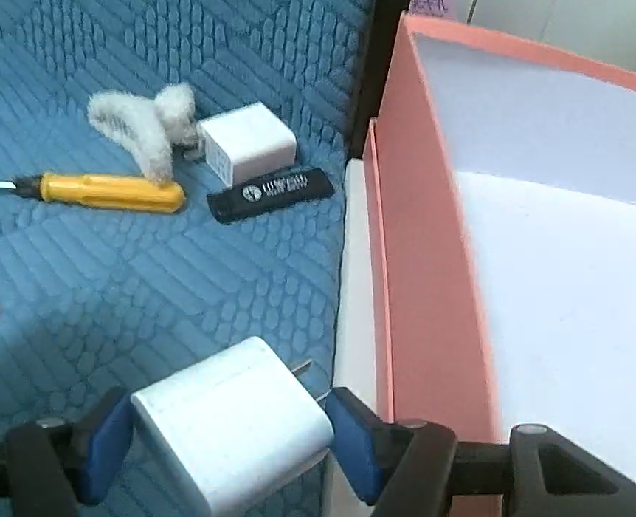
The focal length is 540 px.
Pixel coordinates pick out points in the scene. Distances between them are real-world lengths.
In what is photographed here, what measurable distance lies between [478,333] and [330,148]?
0.263m

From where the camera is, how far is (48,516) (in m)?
0.059

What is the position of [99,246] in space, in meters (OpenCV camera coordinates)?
(-0.134, -0.008, 0.318)

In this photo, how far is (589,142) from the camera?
1.266ft

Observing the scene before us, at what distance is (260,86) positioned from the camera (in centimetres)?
38.5

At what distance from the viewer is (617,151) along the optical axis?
390 mm

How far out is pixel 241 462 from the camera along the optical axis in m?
0.115

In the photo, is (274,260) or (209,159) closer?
(274,260)

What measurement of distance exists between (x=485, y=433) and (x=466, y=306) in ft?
0.153

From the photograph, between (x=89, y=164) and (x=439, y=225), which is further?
(x=89, y=164)

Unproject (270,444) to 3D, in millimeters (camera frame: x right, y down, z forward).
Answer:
(-10, 42, 119)

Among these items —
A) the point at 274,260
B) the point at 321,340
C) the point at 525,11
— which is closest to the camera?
the point at 321,340

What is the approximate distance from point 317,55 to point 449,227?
0.658 ft

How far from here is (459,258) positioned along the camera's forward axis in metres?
0.195

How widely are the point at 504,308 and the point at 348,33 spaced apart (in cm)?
20.4

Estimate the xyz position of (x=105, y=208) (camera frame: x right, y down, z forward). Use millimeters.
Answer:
(-138, -33, 339)

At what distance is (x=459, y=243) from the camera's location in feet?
0.646

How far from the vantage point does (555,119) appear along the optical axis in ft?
1.224

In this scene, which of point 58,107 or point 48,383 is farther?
point 58,107

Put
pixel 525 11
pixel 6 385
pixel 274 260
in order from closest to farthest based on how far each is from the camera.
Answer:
1. pixel 6 385
2. pixel 274 260
3. pixel 525 11

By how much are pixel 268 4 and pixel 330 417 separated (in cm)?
29.8

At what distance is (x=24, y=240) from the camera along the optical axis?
0.311 metres

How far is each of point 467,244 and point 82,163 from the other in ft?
0.946
